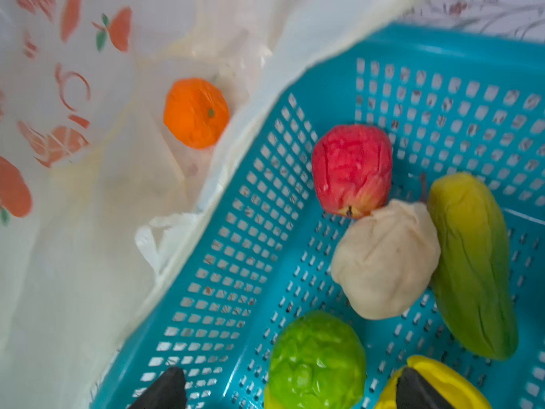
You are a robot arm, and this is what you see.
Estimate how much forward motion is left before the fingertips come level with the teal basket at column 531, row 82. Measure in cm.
Looks like 10.2 cm.
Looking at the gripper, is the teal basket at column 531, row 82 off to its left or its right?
It's right for the teal basket at column 531, row 82.
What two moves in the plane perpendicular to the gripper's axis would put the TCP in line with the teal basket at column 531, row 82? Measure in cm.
Move the gripper 13.4 cm to the right and 9.0 cm up.
